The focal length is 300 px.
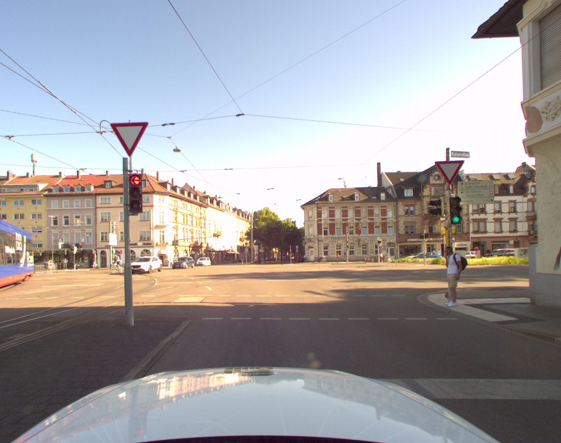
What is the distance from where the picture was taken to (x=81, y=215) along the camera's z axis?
54.3m

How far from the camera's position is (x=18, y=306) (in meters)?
7.94

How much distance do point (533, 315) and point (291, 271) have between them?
56.6 feet

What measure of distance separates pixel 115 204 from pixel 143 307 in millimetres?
55566

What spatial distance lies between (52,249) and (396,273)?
2402 inches

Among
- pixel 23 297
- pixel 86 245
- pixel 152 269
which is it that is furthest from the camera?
pixel 86 245

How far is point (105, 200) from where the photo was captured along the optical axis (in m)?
55.5

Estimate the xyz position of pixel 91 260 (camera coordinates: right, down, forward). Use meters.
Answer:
(-37.17, 7.39, 54.16)

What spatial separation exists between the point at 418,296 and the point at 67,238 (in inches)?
2484

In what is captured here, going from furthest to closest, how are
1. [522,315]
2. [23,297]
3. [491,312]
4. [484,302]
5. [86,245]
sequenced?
1. [86,245]
2. [23,297]
3. [484,302]
4. [491,312]
5. [522,315]

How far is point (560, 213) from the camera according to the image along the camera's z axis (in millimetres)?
7915

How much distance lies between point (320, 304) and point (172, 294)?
17.8 feet

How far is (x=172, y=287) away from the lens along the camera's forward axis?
13183 mm

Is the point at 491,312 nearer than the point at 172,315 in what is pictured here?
No

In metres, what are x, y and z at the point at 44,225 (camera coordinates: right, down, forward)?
(-46.12, 0.51, 53.37)

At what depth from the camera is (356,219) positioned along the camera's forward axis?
196ft

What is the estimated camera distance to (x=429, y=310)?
827cm

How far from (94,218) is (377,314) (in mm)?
60963

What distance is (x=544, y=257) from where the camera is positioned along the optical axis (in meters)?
8.21

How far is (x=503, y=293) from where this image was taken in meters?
10.8

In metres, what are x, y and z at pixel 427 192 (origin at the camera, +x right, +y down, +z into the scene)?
(27.10, -5.09, 61.37)

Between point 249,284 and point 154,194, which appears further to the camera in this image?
point 154,194

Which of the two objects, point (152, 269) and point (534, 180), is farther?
point (152, 269)
